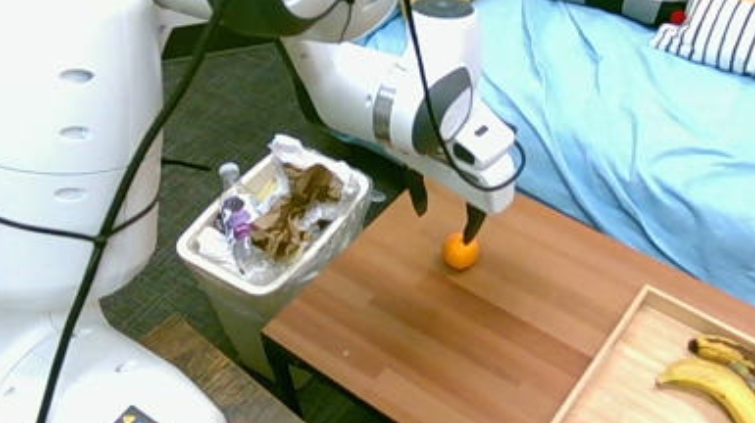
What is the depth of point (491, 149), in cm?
92.5
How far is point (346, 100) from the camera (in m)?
0.833
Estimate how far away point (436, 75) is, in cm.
82.0
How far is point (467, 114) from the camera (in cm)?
86.3
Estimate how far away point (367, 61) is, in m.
0.842
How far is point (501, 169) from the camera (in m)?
0.947
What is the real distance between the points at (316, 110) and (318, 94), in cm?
2.4
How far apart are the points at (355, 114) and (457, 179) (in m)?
0.207
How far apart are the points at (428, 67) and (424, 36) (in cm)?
3.7
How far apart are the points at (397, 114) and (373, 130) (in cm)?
3.6
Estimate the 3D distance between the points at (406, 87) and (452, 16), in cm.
9.5
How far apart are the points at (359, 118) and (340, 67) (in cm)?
5.8
